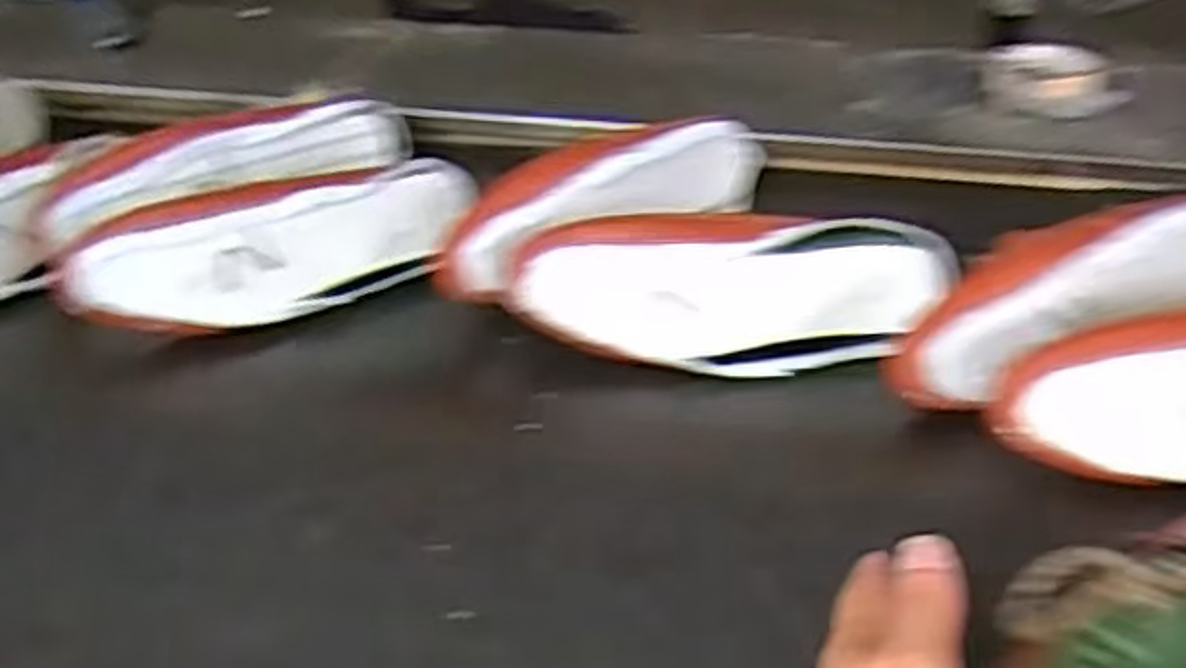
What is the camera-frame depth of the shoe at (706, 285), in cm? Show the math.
Edges: (511, 267), (955, 285)
Real size parallel to the image plane ≈ 28.5 cm
Apparent size = √((955 - 511)² + (285 - 267)²) = 444 px
Focal length ≈ 1160 px
Depth = focal length × real size / apparent size = 1160 × 28.5 / 444 = 74.5 cm
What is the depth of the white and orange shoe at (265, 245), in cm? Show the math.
Edges: (55, 282), (464, 214)
Real size parallel to the image plane ≈ 28.9 cm
Apparent size = √((464 - 55)² + (282 - 214)²) = 415 px
Depth = focal length × real size / apparent size = 1160 × 28.9 / 415 = 80.8 cm
